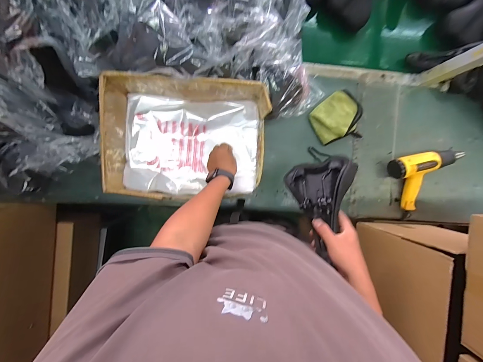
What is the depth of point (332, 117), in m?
0.803
